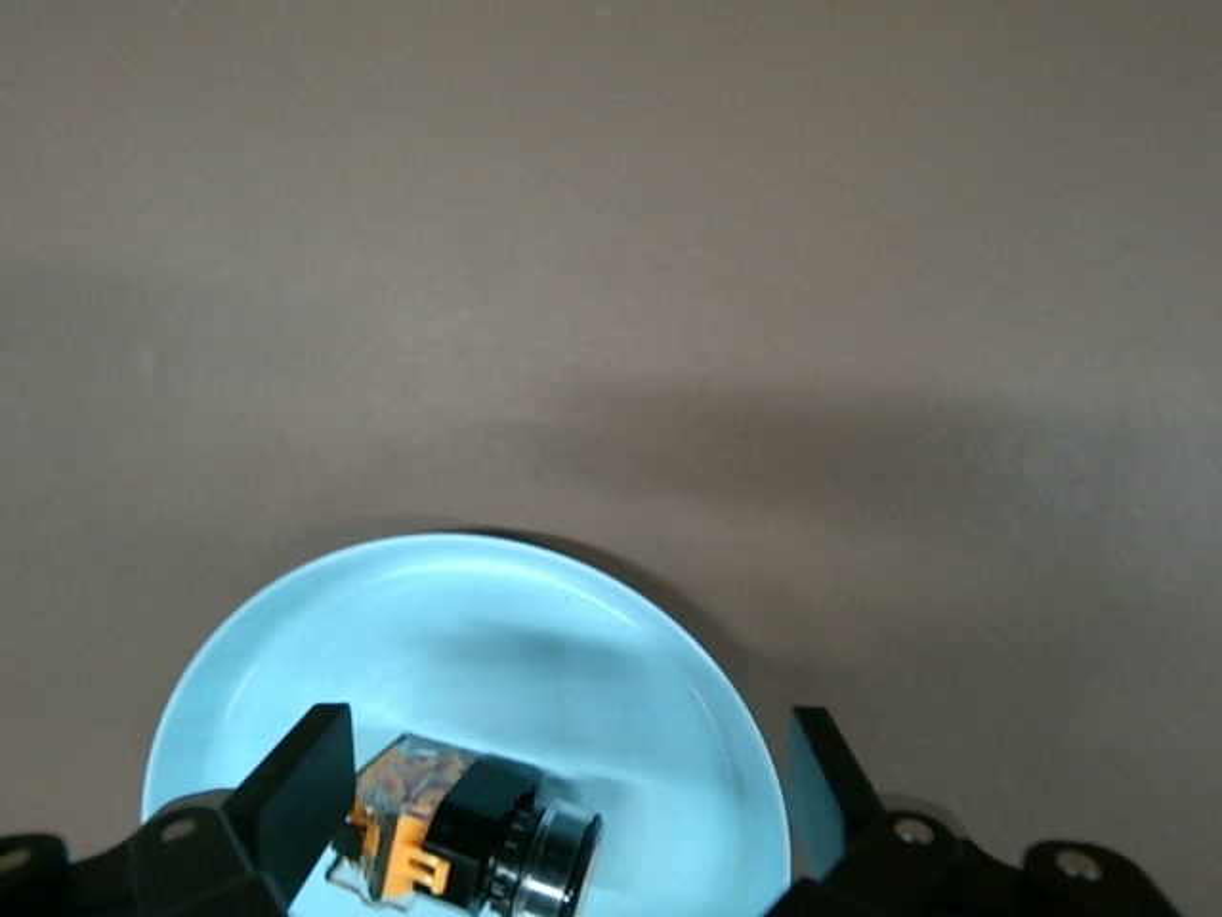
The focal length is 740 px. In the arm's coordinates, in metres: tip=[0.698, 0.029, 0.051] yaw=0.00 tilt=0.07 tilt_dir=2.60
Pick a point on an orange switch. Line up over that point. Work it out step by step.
Orange switch: pixel (466, 849)
Where the gripper would land: (590, 677)
Gap right in the picture ≈ -0.030 m
Gap up in the picture ≈ -0.037 m
Picture right, in the arm's axes = (cos(yaw), sin(yaw)) = (cos(0.00), sin(0.00)) = (1.000, 0.000)
Picture up, in the arm's axes = (-sin(yaw), cos(yaw)) = (0.000, 1.000)
Move = gap right × picture right + gap up × picture up = -0.030 × (1.000, 0.000) + (-0.037) × (0.000, 1.000) = (-0.030, -0.037) m
Goal = tip + move = (0.698, 0.029) + (-0.030, -0.037) = (0.668, -0.008) m
Distance to move = √((-0.030)² + (-0.037)²) = 0.048 m
Lined up to begin with (within 0.02 m)? 0.048 ≥ 0.02, so no
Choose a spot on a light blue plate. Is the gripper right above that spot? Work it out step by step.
Light blue plate: pixel (478, 619)
Where the gripper would land: (590, 677)
Gap right in the picture ≈ -0.033 m
Gap up in the picture ≈ 0.016 m
Picture right, in the arm's axes = (cos(yaw), sin(yaw)) = (cos(0.00), sin(0.00)) = (1.000, 0.000)
Picture up, in the arm's axes = (-sin(yaw), cos(yaw)) = (0.000, 1.000)
Move = gap right × picture right + gap up × picture up = -0.033 × (1.000, 0.000) + 0.016 × (0.000, 1.000) = (-0.033, 0.016) m
Goal = tip + move = (0.698, 0.029) + (-0.033, 0.016) = (0.665, 0.045) m
Distance to move = √((-0.033)² + 0.016²) = 0.037 m
Lined up (within 0.02 m)? 0.037 ≥ 0.02, so no
